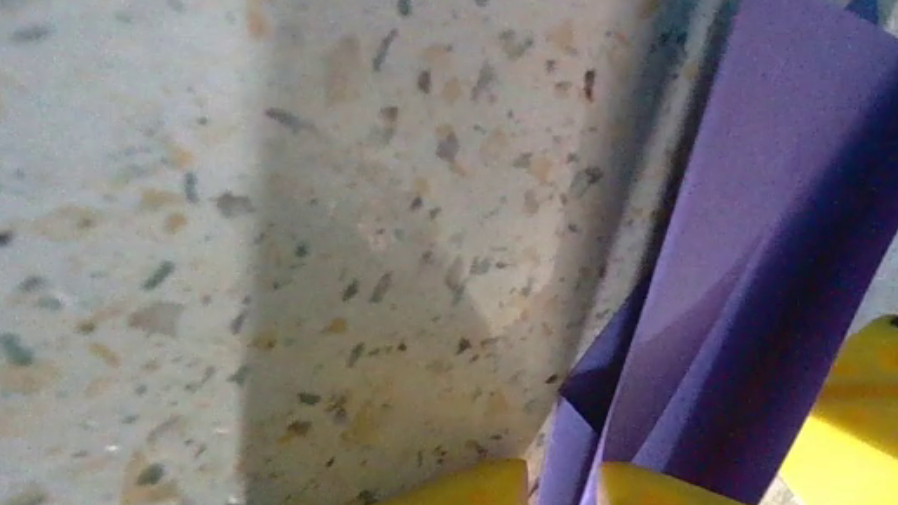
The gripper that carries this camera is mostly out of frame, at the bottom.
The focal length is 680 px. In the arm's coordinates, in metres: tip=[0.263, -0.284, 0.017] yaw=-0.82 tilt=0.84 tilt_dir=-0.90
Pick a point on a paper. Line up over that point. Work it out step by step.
Paper: pixel (779, 233)
Going straight down, the gripper lands at: (526, 471)
Error right in the image ≈ 0.048 m
Error up in the image ≈ 0.024 m
Image right, in the arm's axes = (cos(yaw), sin(yaw)) = (cos(-0.82), sin(-0.82)) = (0.682, -0.731)
Image up, in the arm's axes = (-sin(yaw), cos(yaw)) = (0.731, 0.682)
Move = error right × image right + error up × image up = 0.048 × (0.682, -0.731) + 0.024 × (0.731, 0.682) = (0.050, -0.019) m
Goal = tip + move = (0.263, -0.284) + (0.050, -0.019) = (0.313, -0.303) m
Length of the move = √(0.050² + (-0.019)²) = 0.053 m
Lined up to begin with (within 0.02 m)? 0.053 ≥ 0.02, so no
